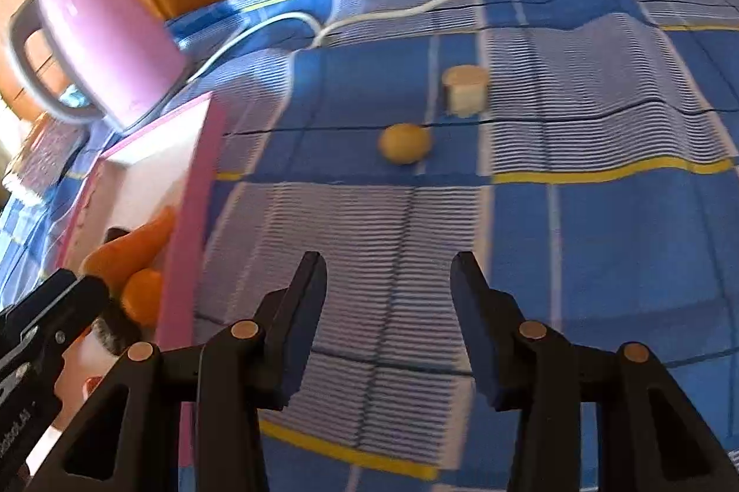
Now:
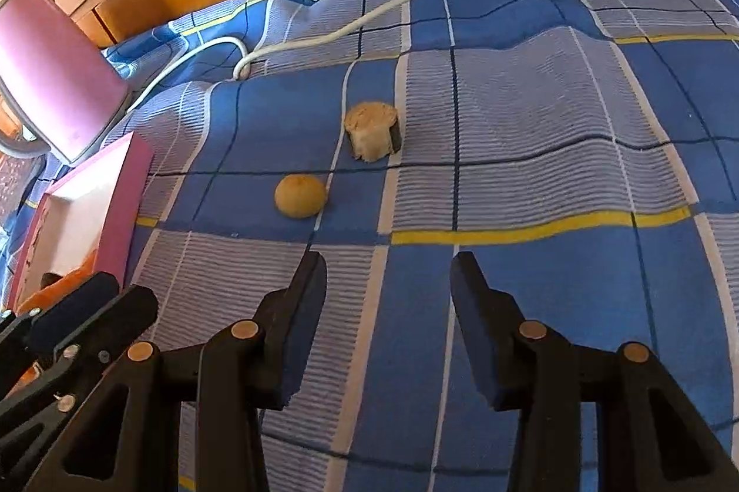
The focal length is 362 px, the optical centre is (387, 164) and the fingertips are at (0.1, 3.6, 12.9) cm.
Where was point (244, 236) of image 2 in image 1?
[344, 182]
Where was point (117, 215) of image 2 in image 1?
[199, 169]
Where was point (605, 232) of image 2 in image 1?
[669, 173]
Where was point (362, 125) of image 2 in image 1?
[460, 82]
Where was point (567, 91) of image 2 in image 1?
[626, 66]
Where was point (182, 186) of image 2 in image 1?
[268, 142]
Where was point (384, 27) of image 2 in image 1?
[456, 7]
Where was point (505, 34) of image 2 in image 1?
[569, 17]
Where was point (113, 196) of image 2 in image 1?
[196, 151]
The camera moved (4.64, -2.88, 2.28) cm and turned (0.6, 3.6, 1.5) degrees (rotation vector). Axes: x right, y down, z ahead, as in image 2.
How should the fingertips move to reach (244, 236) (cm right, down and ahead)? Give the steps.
In image 1: (344, 182)
Lens distortion: too large to triangulate
Estimated depth ≈ 20.7 cm
Right of the camera ≈ -8.8 cm
Down from the camera ≈ 4.4 cm
From the fingertips = (right, down, depth) - fingertips = (-8.8, 4.4, 20.7) - (0.1, 3.6, 12.9) = (-8.9, 0.8, 7.8) cm
Between the fingers? no
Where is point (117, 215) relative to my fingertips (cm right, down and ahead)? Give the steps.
In image 1: (199, 169)
Lens distortion: too large to triangulate
Estimated depth ≈ 21.6 cm
Right of the camera ≈ -20.4 cm
Down from the camera ≈ 3.9 cm
From the fingertips = (right, down, depth) - fingertips = (-20.4, 3.9, 21.6) - (0.1, 3.6, 12.9) = (-20.5, 0.3, 8.7) cm
Between the fingers? no
